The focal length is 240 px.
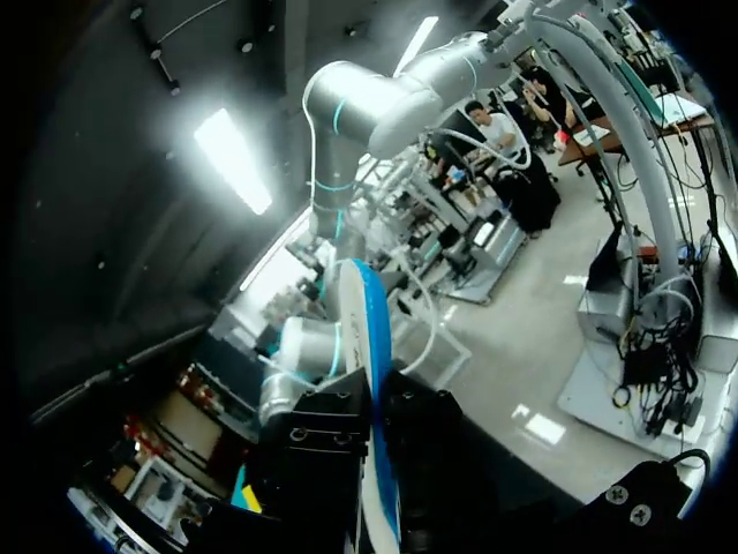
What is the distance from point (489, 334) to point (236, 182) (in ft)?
8.21

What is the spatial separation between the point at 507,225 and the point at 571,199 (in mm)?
731

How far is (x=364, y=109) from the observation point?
0.867 feet

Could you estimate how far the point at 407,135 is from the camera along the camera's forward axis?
30.3cm

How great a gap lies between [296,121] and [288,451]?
3.34 m

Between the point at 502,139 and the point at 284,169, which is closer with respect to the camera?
the point at 502,139

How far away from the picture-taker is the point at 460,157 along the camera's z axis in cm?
176.7

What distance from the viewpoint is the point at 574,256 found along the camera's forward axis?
119.2 cm

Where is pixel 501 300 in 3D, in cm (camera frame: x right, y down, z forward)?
(90.6, 12.5, 160.5)

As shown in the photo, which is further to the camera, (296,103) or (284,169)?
(284,169)

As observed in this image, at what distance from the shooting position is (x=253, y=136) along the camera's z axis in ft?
6.94

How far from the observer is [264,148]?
246.1 cm

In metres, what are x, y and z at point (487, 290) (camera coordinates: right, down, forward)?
(0.839, 0.052, 1.710)

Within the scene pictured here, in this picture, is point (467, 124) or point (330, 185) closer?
point (330, 185)

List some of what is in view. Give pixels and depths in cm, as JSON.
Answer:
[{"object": "insole", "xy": [370, 368], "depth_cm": 10.1}]

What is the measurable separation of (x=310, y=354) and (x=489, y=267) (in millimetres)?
1791

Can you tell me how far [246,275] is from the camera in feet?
13.29

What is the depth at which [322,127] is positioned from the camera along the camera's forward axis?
0.32 metres
